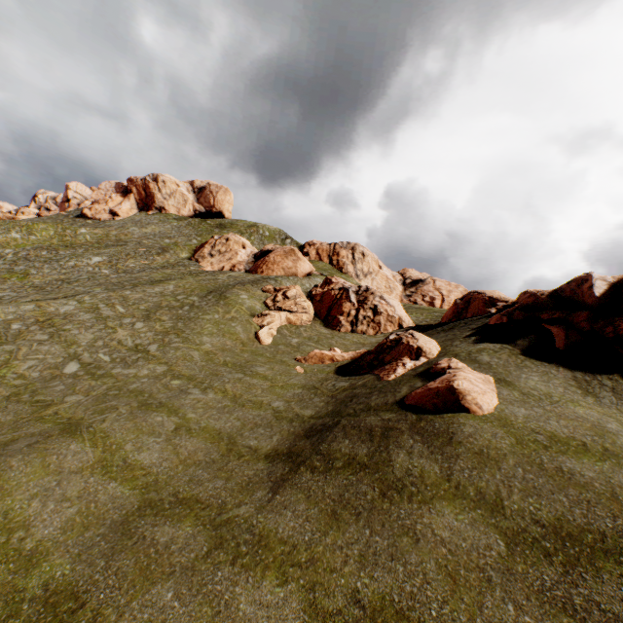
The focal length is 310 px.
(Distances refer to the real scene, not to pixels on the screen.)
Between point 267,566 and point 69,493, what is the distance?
268 inches

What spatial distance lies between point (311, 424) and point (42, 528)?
8.80 meters

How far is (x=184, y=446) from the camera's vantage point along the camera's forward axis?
40.2 feet

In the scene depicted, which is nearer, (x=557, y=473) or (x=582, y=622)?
(x=582, y=622)

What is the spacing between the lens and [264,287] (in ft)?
116

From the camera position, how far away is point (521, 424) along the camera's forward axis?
34.6 feet

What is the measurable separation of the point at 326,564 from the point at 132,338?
21632 mm

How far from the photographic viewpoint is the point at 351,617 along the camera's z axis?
6.21 m

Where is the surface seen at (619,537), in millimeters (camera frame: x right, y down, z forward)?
(6869, 5046, 6945)

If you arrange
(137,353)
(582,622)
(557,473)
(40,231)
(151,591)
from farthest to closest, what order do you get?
(40,231)
(137,353)
(557,473)
(151,591)
(582,622)

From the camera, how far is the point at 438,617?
239 inches

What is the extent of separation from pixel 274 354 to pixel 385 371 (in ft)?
31.8

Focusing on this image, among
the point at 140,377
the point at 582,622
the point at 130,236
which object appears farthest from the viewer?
the point at 130,236

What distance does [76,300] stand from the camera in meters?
27.8

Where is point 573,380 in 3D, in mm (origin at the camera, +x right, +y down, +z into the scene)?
(11337, 2966, 13461)

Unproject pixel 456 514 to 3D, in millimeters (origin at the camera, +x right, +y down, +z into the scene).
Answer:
(3658, 5136, 7883)

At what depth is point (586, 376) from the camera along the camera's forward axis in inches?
533

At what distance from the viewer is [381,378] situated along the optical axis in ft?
55.3

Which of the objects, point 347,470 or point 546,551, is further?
point 347,470

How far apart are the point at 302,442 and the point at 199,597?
18.8 ft

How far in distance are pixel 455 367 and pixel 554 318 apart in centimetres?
791

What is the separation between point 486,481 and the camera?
8.58 metres

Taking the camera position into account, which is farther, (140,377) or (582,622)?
(140,377)
